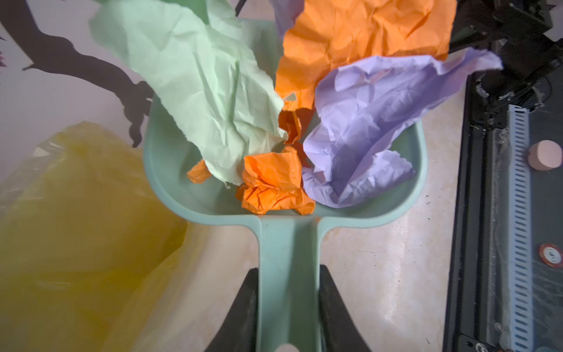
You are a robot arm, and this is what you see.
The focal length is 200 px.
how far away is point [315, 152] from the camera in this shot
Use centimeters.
10.7
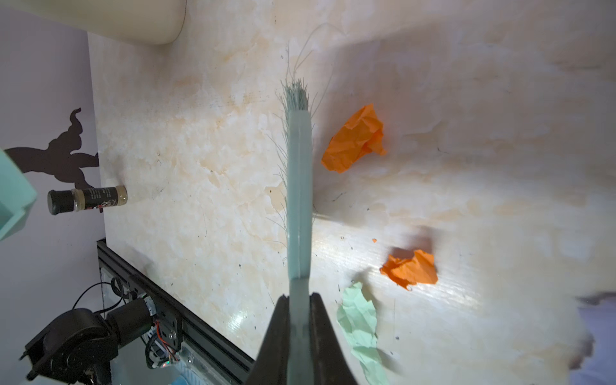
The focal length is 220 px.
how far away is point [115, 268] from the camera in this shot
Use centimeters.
54.3
